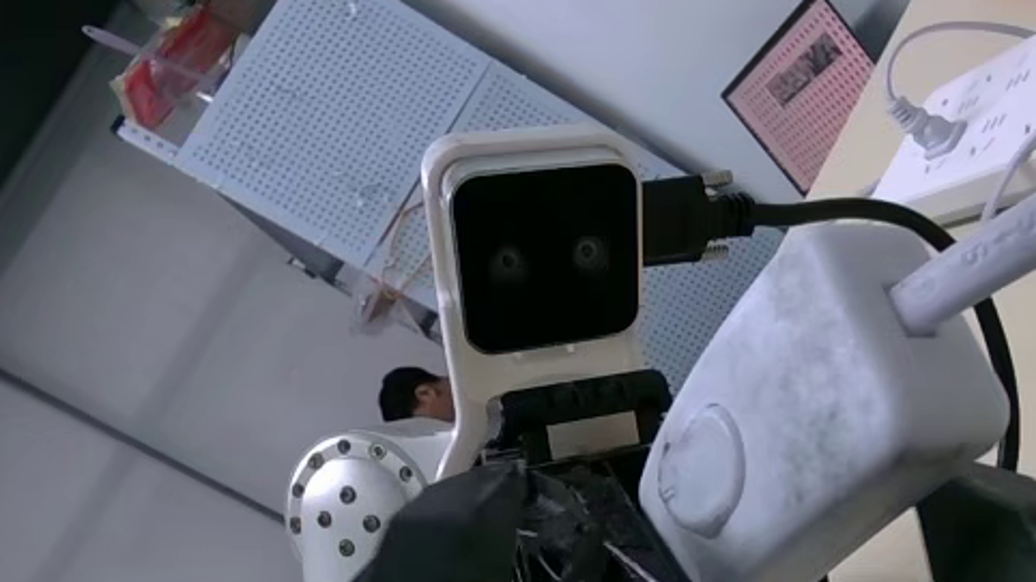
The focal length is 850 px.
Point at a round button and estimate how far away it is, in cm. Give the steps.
Position in the image: (706, 469)
Edge pixels: (688, 528), (718, 407)
Apparent size = √((718 - 688)² + (528 - 407)²) = 125 px
Actual size ≈ 1.5 cm
Depth = focal length · actual size / apparent size = 850 · 1.5 / 125 = 10.2 cm
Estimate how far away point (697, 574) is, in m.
0.10
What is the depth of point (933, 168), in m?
0.47
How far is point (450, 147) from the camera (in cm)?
17.3
